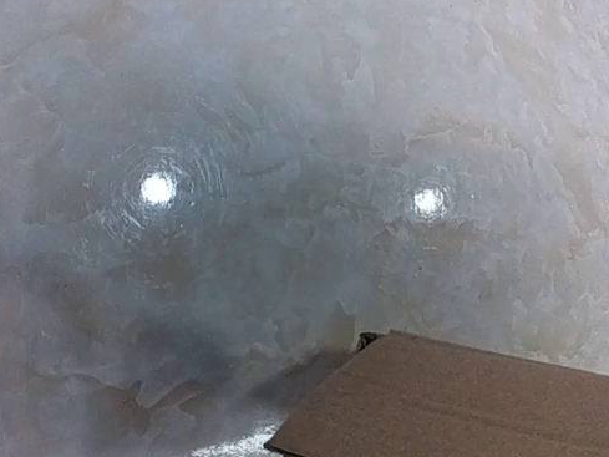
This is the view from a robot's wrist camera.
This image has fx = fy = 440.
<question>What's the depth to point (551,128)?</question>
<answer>Estimated at 22.3 centimeters.</answer>
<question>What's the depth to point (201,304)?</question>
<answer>Estimated at 15.5 centimeters.</answer>
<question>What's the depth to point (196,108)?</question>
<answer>Estimated at 16.2 centimeters.</answer>
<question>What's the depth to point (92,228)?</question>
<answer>Estimated at 14.5 centimeters.</answer>
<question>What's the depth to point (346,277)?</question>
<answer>Estimated at 17.3 centimeters.</answer>
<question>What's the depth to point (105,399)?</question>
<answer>Estimated at 13.9 centimeters.</answer>
